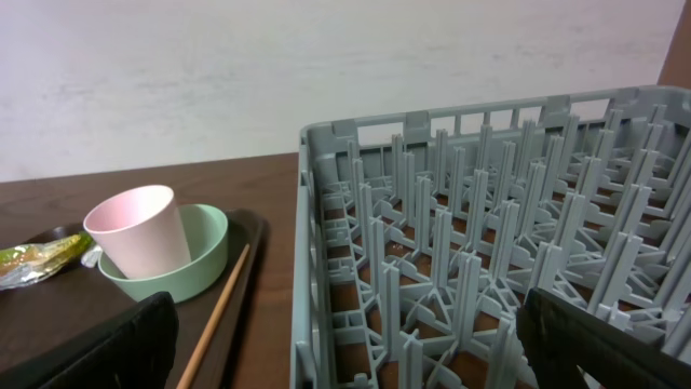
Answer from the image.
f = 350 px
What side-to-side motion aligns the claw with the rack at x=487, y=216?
150 millimetres to the right

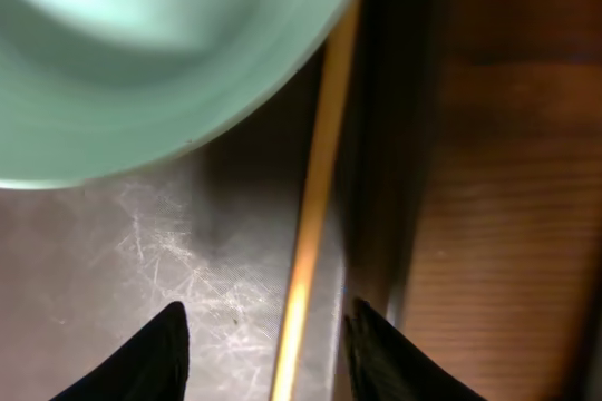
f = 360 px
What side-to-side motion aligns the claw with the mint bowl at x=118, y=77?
40 millimetres to the left

